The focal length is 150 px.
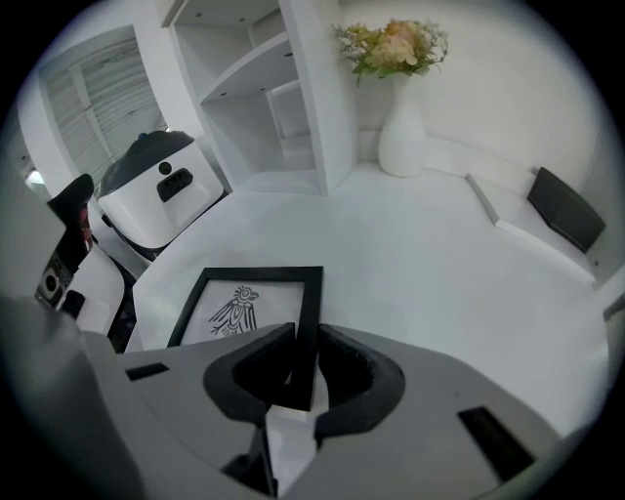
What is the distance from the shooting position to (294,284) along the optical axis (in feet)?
0.45

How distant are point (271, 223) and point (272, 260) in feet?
0.26

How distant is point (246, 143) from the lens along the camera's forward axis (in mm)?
338

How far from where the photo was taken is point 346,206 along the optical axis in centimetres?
22.4

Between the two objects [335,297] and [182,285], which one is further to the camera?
[182,285]

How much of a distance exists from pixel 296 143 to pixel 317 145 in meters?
0.31

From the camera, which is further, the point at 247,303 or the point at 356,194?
the point at 356,194

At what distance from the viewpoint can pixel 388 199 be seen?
219 millimetres

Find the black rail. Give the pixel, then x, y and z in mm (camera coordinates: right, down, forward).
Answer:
[305, 321], at (-4, 59, 115)

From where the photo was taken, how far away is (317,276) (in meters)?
0.14

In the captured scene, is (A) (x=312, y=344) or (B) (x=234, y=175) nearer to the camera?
(A) (x=312, y=344)

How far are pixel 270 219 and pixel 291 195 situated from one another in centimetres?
7.5

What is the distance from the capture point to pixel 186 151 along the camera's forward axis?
1.472ft

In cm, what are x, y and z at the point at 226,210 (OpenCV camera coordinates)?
(-19.0, -9.3, 30.5)

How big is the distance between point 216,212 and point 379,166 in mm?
410

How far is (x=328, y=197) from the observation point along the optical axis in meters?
0.25

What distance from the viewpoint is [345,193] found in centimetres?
25.1

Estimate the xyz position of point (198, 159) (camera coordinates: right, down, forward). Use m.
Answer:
(-0.504, -0.418, 0.515)
